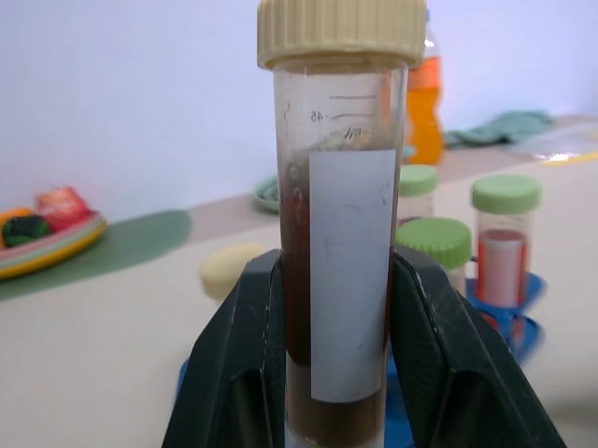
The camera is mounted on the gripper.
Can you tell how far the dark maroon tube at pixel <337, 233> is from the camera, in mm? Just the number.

74

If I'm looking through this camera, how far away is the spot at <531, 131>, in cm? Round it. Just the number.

68

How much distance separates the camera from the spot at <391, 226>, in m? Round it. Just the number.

0.08

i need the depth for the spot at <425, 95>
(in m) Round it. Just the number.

0.61

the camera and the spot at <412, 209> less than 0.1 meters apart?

No

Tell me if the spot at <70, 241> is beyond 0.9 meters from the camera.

No

